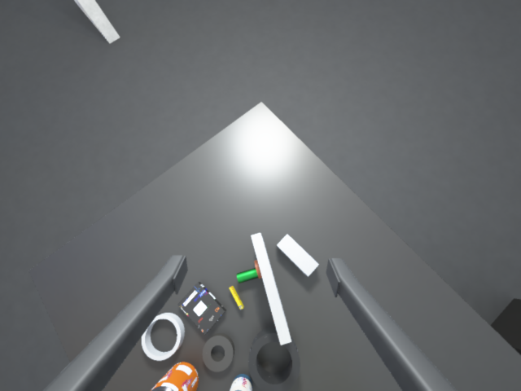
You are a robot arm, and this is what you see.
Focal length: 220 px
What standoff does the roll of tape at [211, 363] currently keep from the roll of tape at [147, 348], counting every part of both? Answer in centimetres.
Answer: 5.6 cm.
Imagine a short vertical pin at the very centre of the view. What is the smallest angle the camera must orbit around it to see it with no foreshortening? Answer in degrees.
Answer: 73°.
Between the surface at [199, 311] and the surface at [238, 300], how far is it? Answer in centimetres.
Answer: 9.6 cm.
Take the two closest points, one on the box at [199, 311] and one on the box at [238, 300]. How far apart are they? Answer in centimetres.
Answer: 3.4 cm.
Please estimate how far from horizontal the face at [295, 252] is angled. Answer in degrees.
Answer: 0°.
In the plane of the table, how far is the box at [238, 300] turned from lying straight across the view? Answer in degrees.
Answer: 59°.
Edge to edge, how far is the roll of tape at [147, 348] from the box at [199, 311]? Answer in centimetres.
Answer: 2.4 cm.
